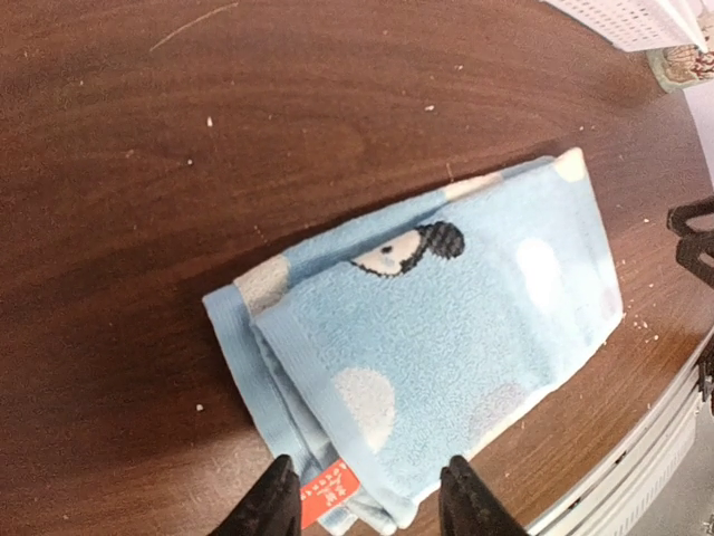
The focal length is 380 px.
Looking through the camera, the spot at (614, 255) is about 26.7cm away.
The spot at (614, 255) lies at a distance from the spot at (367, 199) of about 22.5cm.
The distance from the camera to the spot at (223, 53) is 15.5cm.
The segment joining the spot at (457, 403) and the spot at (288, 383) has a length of 8.4cm.
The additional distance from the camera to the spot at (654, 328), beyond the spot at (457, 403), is 12.2cm.
